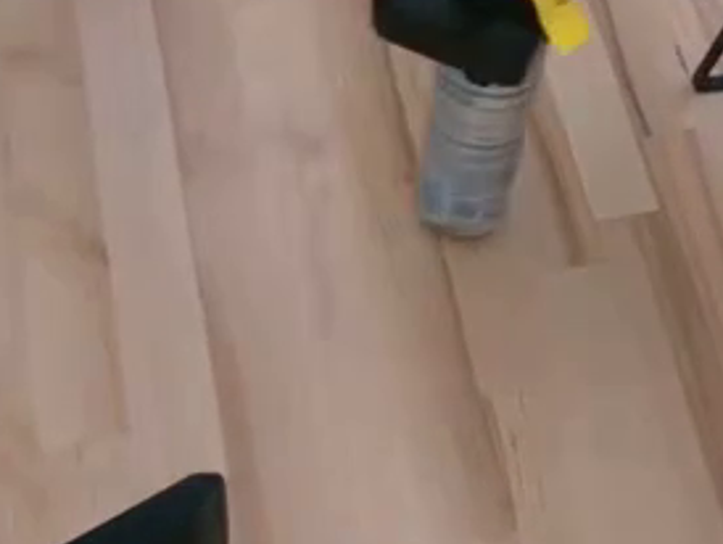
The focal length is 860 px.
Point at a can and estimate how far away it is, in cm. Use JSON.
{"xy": [476, 141], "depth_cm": 39.1}
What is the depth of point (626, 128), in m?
0.525
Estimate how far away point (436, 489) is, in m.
0.446
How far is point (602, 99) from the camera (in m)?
0.530
